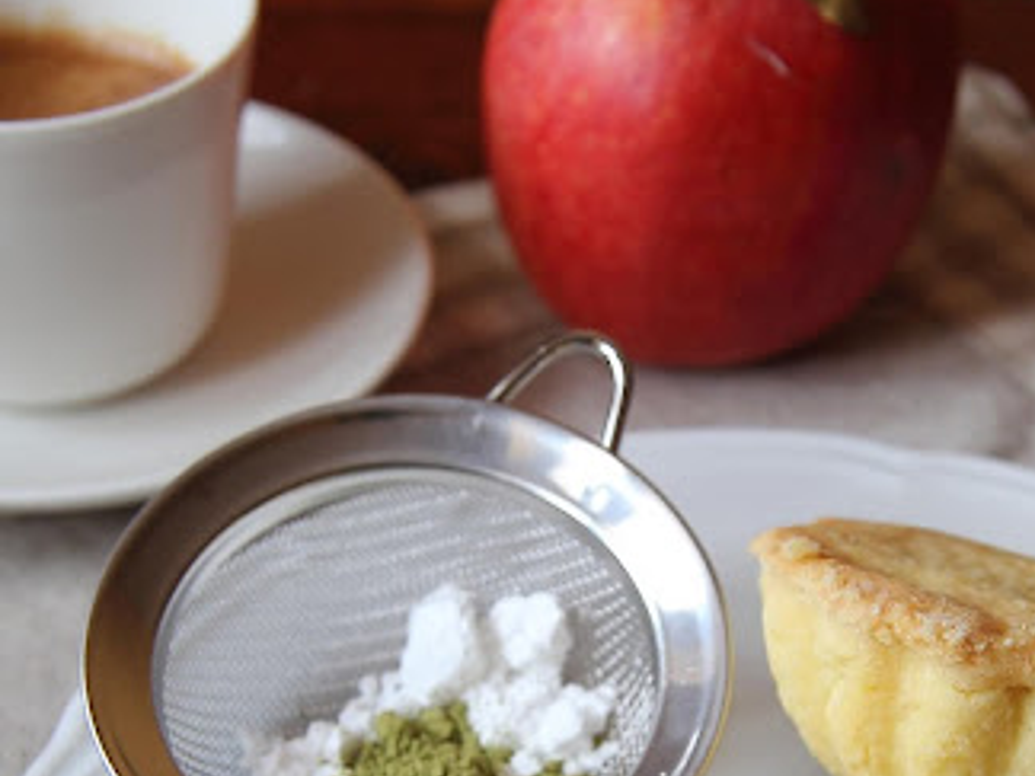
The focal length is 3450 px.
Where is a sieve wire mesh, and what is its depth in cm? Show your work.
Position in the image: (359, 601)
Opposite edges: (154, 659), (614, 563)
Apparent span = sqrt((614 - 154)^2 + (659 - 563)^2) = 470 px
Actual span ≈ 6.4 cm
Distance = focal length * actual span / apparent span = 3450 * 6.4 / 470 = 47.0 cm
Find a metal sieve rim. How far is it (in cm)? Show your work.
Position in the image: (391, 455)
Opposite edges: (84, 653), (723, 621)
Apparent span = sqrt((723 - 84)^2 + (653 - 621)^2) = 640 px
Actual span ≈ 8.4 cm
Distance = focal length * actual span / apparent span = 3450 * 8.4 / 640 = 45.3 cm
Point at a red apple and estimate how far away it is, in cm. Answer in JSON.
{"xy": [720, 94], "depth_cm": 49.4}
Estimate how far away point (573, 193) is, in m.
0.51
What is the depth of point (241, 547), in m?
0.46
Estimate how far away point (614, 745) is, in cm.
44.5
